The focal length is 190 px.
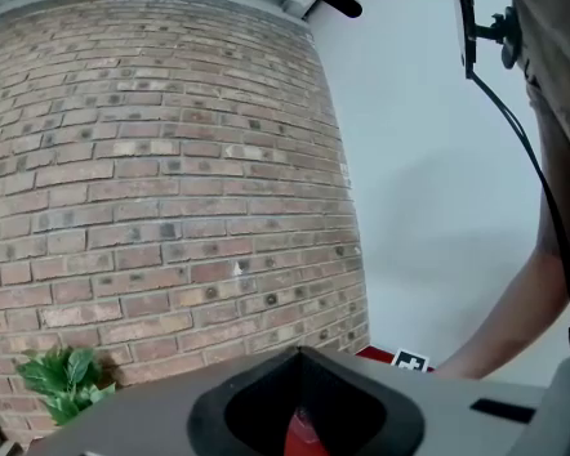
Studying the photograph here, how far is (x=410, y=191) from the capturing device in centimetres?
63.1

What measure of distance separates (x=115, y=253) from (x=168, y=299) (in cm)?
17.7

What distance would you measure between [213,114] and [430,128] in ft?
2.414

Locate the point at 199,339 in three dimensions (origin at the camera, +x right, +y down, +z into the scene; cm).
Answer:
(-23.3, 29.3, 44.6)

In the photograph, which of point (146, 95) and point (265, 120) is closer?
point (146, 95)

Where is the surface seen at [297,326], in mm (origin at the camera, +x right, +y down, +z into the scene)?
(39, 327, 592)

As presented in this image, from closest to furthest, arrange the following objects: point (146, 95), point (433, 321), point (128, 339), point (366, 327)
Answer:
1. point (128, 339)
2. point (146, 95)
3. point (433, 321)
4. point (366, 327)

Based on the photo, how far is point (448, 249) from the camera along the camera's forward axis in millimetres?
526

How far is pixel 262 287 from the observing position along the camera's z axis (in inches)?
22.14

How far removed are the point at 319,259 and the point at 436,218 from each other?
43.8cm

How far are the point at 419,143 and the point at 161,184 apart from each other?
2.749 ft

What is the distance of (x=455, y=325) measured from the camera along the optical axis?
477 millimetres

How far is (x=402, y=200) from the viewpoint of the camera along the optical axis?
2.157 feet

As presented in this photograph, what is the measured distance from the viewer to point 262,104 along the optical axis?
683 mm

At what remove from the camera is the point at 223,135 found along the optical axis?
1.932 feet

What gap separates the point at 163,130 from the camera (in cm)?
49.8

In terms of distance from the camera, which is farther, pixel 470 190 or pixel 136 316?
pixel 470 190

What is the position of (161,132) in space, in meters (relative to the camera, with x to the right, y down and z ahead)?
(-0.356, -0.287, 0.495)

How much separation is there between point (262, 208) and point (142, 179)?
0.351 meters

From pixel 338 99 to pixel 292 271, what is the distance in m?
0.855

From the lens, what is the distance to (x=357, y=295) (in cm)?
75.1

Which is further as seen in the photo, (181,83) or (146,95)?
(181,83)

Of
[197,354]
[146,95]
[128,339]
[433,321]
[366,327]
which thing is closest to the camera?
[128,339]
